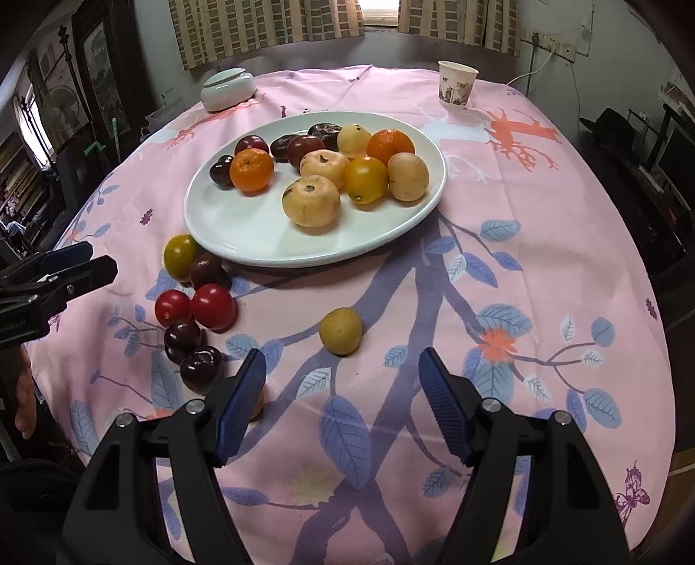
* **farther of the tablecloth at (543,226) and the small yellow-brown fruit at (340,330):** The tablecloth.
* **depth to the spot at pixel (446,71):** 31.7 centimeters.
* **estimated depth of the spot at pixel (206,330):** 17.4 centimeters.
